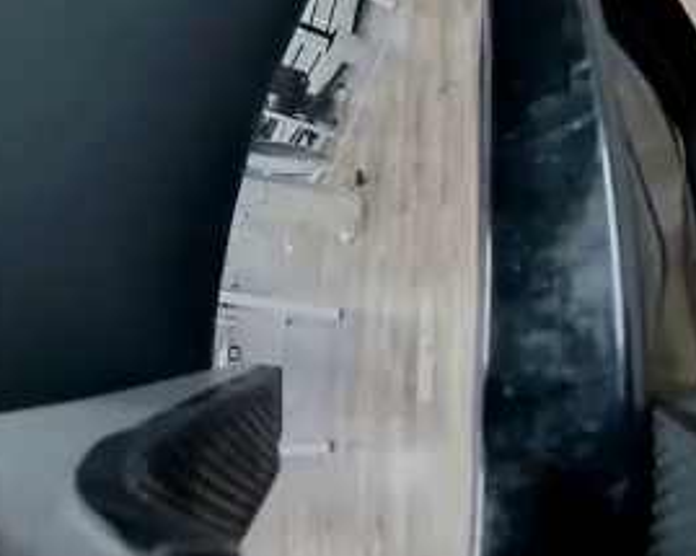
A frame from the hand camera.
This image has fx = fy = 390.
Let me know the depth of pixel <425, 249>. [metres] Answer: 1.601
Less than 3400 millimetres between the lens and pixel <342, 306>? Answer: Yes
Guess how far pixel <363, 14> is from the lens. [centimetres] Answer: 319.9
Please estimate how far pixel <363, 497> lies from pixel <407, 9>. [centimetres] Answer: 290.3
